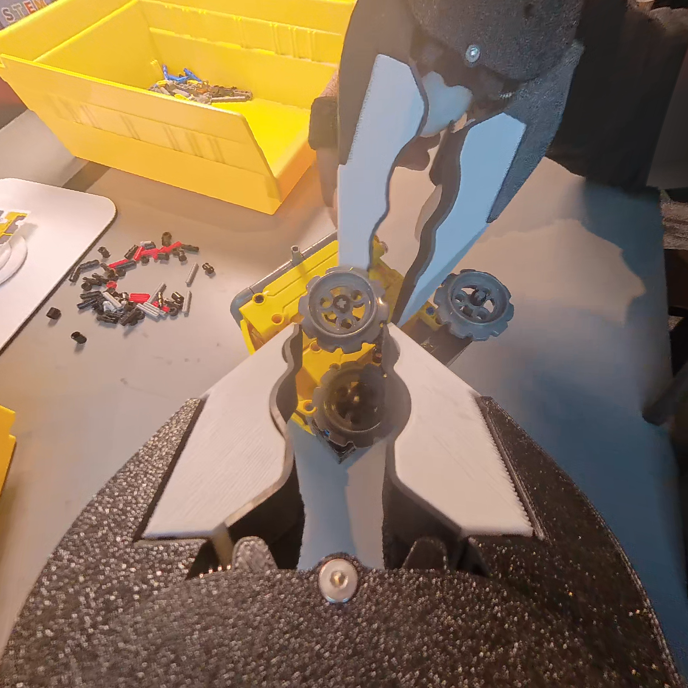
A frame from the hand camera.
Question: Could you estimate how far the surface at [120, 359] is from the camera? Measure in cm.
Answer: ~28.2 centimetres

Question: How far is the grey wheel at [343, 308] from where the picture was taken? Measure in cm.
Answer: ~15.3 centimetres

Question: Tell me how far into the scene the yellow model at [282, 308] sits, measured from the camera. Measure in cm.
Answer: ~18.9 centimetres

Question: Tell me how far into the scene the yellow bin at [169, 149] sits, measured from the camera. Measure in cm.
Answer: ~33.6 centimetres

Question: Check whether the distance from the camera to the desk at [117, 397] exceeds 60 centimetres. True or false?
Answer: false

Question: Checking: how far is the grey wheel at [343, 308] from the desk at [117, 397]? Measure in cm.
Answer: ~21.5 centimetres

